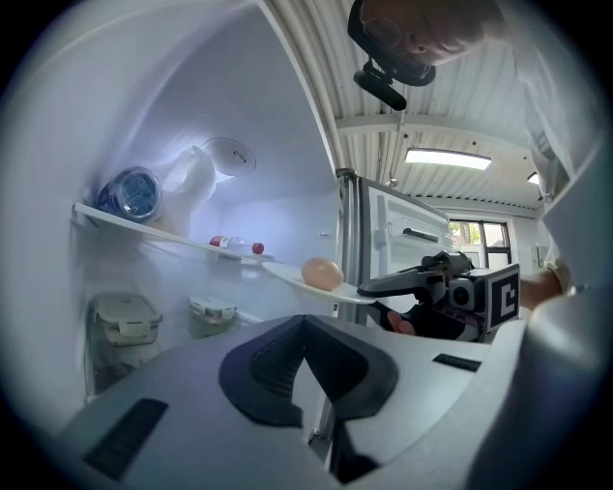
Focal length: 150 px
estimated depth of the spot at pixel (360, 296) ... 165 mm
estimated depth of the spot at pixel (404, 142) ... 1534 mm
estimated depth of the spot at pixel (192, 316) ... 342 mm
